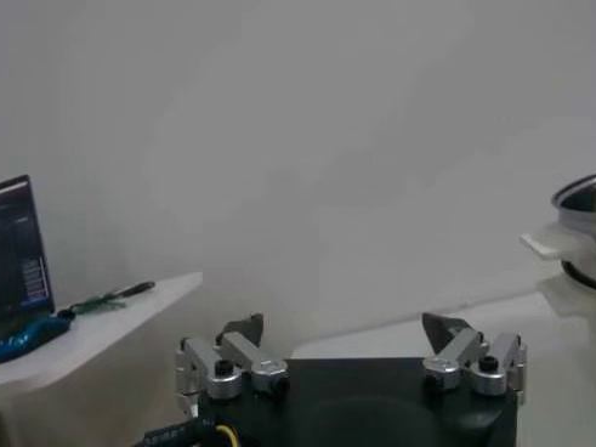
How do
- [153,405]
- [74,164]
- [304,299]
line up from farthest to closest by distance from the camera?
[153,405], [74,164], [304,299]

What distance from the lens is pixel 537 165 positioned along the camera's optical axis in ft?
2.15

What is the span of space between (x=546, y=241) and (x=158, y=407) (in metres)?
0.88

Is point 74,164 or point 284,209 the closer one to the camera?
point 284,209

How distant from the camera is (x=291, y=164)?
0.75 meters

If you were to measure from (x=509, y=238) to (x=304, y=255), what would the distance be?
375 mm

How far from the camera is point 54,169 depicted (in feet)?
2.84

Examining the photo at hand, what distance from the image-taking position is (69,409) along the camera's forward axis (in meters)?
0.98

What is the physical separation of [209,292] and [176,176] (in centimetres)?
24.1

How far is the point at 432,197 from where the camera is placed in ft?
2.30

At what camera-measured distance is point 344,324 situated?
775mm

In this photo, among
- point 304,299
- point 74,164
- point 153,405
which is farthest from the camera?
point 153,405

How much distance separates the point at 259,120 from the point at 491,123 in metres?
0.41

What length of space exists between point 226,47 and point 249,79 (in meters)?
0.07

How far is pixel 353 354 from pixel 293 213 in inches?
10.94

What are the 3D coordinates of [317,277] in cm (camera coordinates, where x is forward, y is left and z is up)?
(77.3, -3.9, -10.4)

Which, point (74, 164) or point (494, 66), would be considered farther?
point (74, 164)

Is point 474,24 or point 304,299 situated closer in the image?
point 474,24

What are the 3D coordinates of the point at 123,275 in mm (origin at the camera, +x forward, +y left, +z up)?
(872, 372, -110)

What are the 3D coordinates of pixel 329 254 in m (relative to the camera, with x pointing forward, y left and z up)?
(0.760, -0.061, -0.059)

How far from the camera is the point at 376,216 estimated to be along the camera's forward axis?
728 mm

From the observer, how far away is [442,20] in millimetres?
652

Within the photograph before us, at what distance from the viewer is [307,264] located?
77.3 cm
